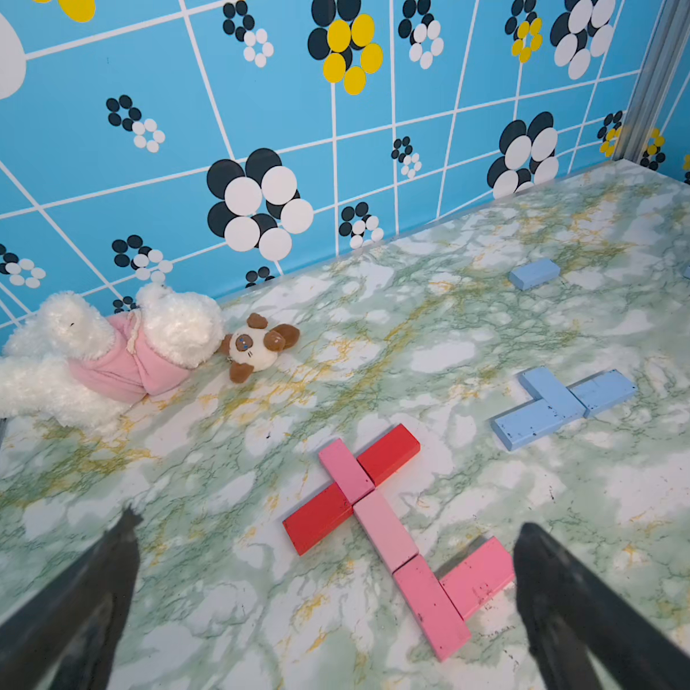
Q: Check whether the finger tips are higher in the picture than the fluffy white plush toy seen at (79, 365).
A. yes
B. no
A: B
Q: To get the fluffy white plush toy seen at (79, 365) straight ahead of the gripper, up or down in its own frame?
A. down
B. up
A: A
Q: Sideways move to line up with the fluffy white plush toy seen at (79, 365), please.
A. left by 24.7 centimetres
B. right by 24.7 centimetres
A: A
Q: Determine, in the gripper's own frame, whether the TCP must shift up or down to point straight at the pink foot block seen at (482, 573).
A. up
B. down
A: B
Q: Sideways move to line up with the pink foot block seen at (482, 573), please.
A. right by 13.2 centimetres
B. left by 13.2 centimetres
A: A
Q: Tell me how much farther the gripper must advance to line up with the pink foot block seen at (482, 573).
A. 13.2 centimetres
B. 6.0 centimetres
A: A
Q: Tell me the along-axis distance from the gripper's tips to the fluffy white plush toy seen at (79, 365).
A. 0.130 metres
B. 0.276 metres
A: B
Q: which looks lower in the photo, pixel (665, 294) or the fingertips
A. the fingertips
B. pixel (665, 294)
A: A
